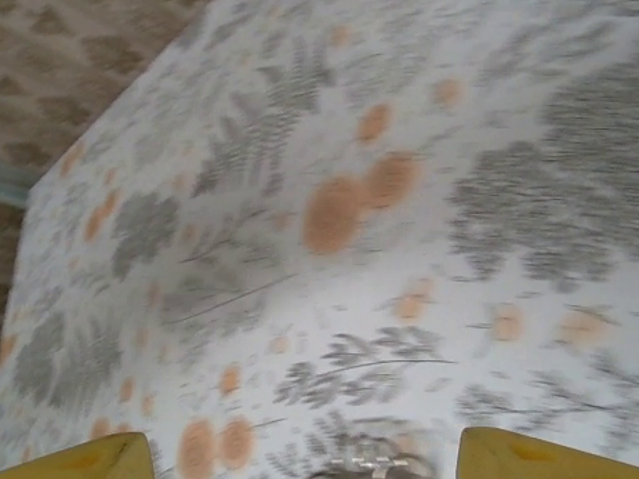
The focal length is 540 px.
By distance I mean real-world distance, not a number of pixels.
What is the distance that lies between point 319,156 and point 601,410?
0.663ft

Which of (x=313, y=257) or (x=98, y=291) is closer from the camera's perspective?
(x=313, y=257)

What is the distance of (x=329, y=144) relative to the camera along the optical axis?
1.055ft

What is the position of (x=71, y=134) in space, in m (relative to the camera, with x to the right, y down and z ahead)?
(-0.354, -0.150, 0.754)

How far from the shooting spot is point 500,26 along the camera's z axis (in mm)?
254

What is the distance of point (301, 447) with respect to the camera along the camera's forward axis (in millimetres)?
272

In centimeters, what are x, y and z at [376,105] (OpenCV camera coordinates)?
(3.1, -7.4, 30.1)

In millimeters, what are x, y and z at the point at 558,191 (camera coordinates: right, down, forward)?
(93, -19, 213)

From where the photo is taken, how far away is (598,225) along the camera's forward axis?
0.653 feet

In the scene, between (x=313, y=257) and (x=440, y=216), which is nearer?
(x=440, y=216)

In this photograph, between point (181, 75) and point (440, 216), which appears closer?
point (440, 216)

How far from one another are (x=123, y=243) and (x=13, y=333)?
312 mm

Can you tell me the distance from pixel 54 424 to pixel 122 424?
0.485 feet

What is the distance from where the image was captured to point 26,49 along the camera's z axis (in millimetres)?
599

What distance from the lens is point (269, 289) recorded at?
326 mm

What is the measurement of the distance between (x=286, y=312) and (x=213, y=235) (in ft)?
0.355

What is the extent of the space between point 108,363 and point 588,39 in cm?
42.1

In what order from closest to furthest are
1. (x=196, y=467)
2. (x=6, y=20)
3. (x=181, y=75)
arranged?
(x=196, y=467), (x=181, y=75), (x=6, y=20)

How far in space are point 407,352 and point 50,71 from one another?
59.0cm

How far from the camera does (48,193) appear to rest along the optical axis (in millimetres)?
732

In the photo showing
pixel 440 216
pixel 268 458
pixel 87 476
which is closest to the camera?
pixel 87 476

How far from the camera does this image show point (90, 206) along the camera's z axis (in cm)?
59.5

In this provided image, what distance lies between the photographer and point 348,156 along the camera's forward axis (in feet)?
1.004
